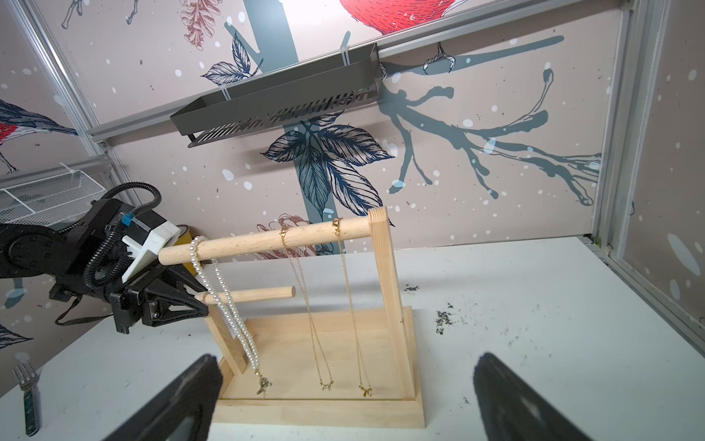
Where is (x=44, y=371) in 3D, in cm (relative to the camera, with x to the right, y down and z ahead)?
(-63.5, 29.0, 52.2)

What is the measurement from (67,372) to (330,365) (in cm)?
55.5

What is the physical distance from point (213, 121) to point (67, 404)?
521 millimetres

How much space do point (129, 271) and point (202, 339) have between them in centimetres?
24.3

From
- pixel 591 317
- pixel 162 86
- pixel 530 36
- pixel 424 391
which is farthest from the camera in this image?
pixel 162 86

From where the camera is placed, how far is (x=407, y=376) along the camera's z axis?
0.929 ft

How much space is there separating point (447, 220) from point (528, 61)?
1.060 ft

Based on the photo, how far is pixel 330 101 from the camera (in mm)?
428

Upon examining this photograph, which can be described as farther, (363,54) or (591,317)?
(363,54)

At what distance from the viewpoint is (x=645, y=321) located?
1.183ft

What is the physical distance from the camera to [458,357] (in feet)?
1.22

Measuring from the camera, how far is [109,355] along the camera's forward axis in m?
0.53

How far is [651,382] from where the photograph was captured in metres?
0.30

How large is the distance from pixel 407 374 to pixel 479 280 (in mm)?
283

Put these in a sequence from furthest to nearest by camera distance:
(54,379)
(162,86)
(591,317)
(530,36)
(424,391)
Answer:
(162,86) > (54,379) > (530,36) > (591,317) > (424,391)

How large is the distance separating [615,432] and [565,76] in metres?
0.50

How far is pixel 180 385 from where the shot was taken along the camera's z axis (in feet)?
0.25

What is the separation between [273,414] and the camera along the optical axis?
1.109ft

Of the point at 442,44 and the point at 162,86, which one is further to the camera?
the point at 162,86

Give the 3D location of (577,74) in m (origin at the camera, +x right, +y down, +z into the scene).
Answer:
(0.401, -0.243, 0.470)

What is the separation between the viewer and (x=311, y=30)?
53.3cm

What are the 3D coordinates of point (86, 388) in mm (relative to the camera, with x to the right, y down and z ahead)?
(-483, 283, 461)
